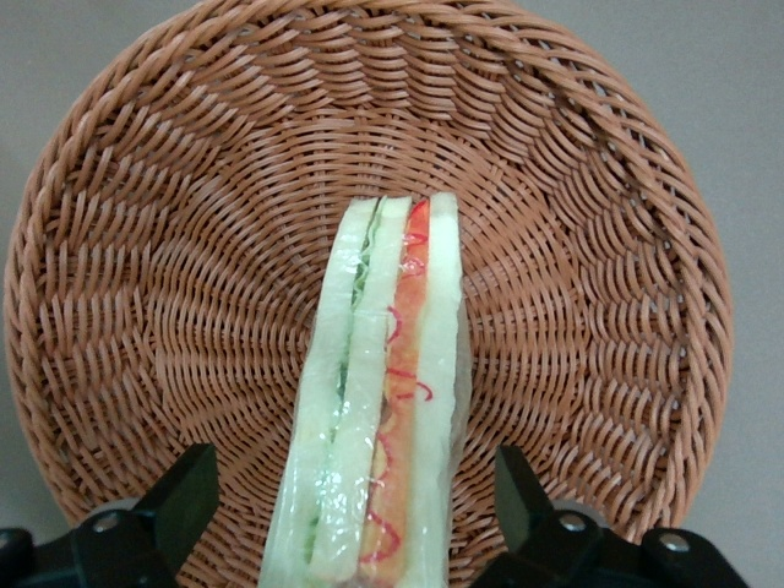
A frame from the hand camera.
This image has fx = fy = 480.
Which is closer to the end-of-arm tool, the basket at (147, 305) or the sandwich at (381, 404)? Answer in a sentence.
That's the sandwich.
